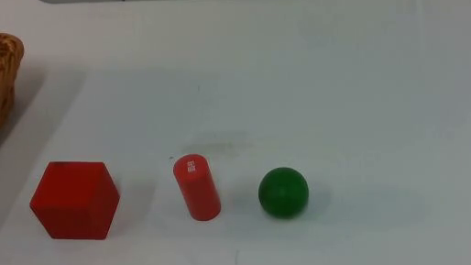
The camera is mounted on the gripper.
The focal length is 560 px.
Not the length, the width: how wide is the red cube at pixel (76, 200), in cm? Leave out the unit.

7.3

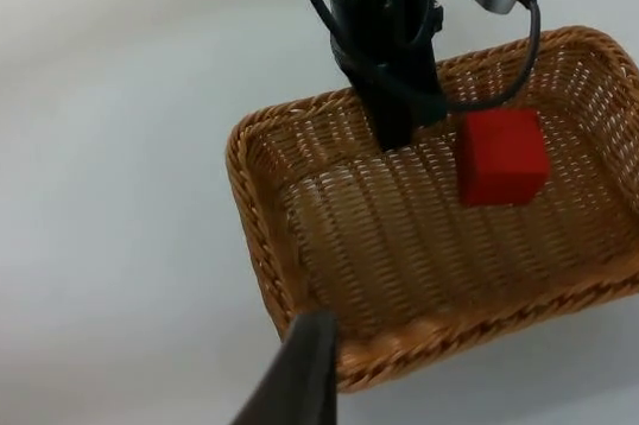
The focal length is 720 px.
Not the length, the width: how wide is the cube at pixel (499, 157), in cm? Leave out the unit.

6.1

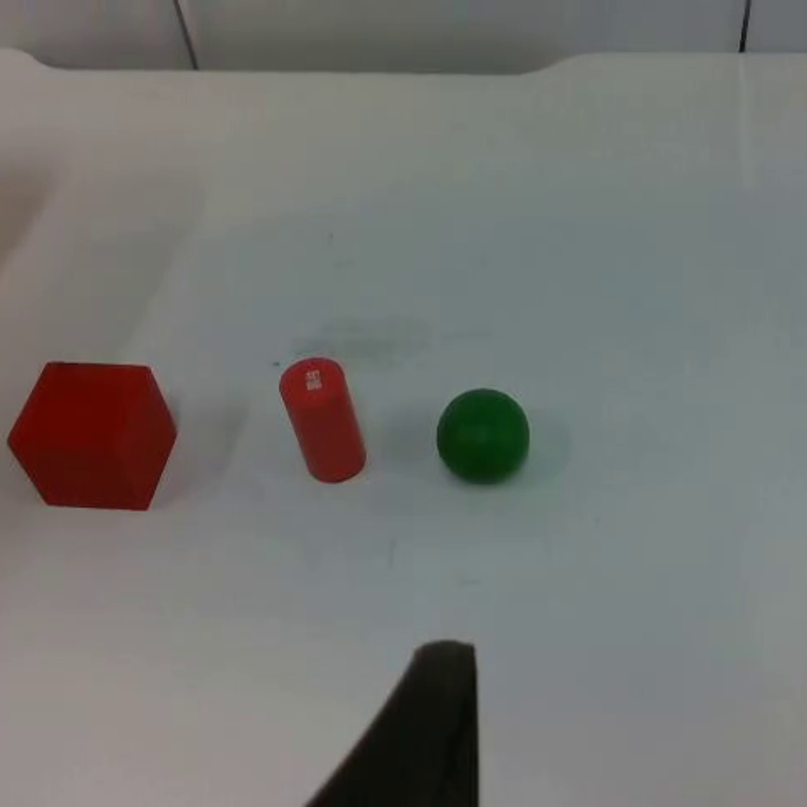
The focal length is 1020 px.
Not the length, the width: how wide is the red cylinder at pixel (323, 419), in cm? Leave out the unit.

2.9

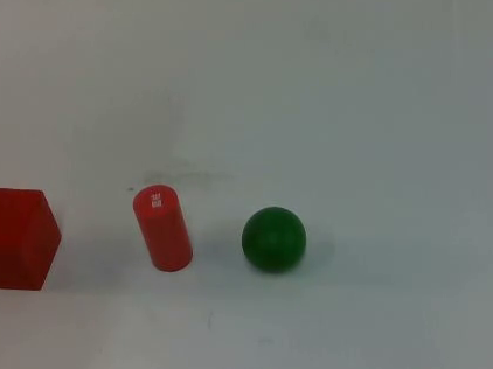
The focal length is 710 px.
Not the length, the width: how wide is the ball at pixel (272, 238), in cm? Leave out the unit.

4.3

